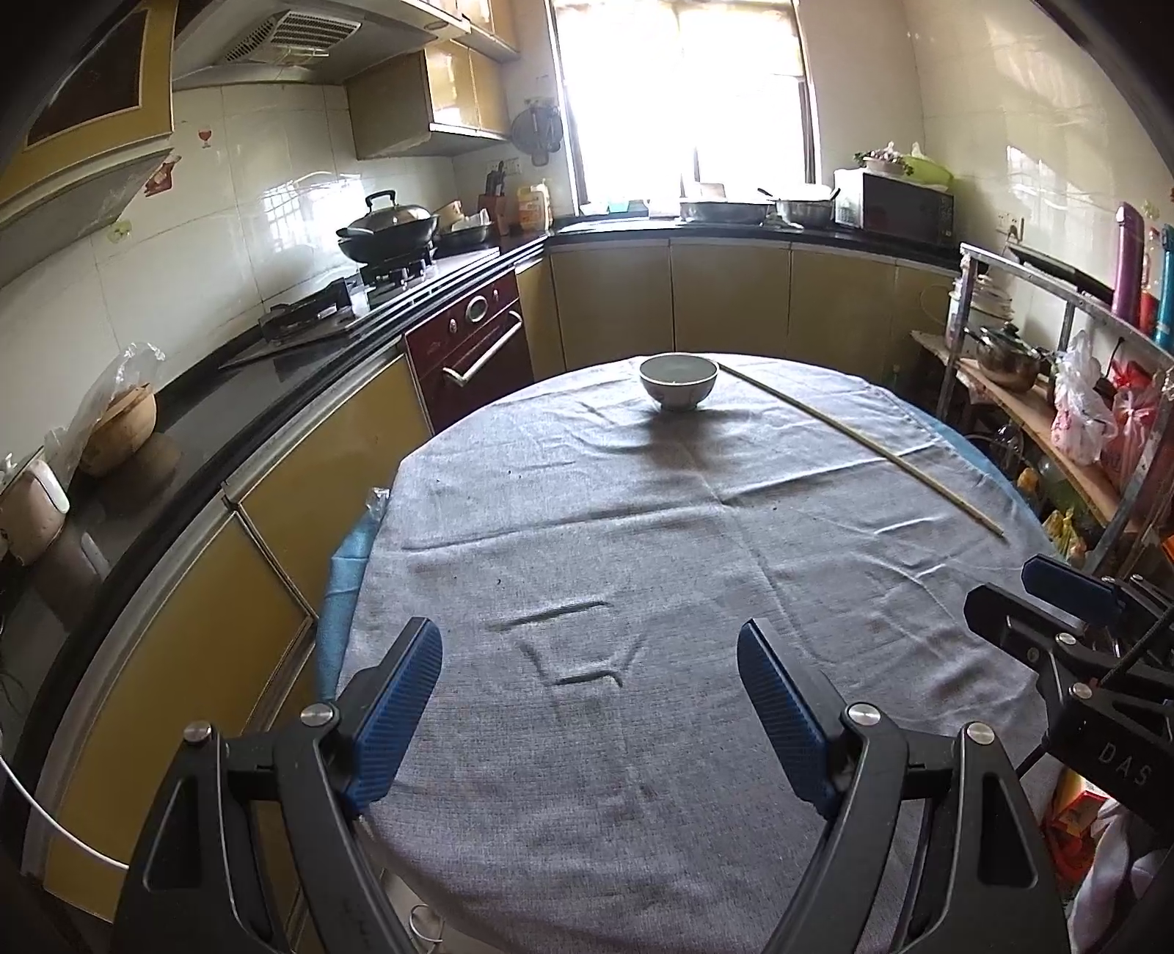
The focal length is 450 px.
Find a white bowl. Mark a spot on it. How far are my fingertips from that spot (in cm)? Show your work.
Where the fingertips would meet: pixel (585, 621), depth ~ 13.1 cm
White bowl: pixel (674, 392), depth ~ 59.0 cm
Forward = object depth - fingertip depth = 59.0 - 13.1 = 45.9 cm
Right of the fingertips ~ 12.0 cm
Down from the fingertips ~ -18.7 cm
Distance = sqrt(forward**2 + right**2 + down**2) = sqrt(45.9**2 + 12.0**2 + (-18.7)**2) = 51.0 cm
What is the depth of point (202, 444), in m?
0.40
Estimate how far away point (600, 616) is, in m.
0.37
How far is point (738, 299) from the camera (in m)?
1.40
